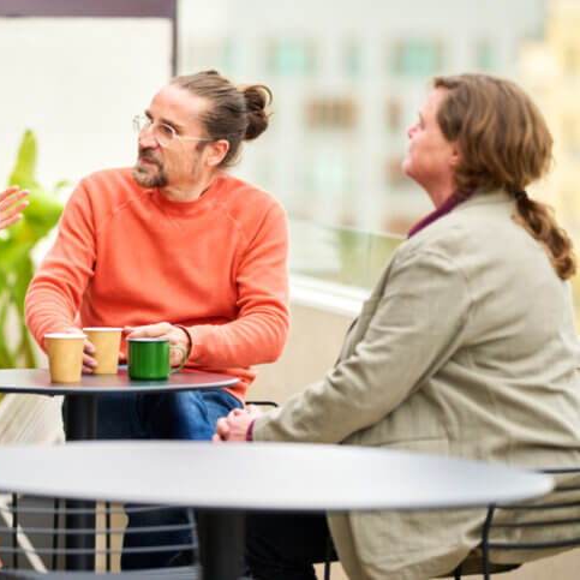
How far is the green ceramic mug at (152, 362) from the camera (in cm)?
400.0
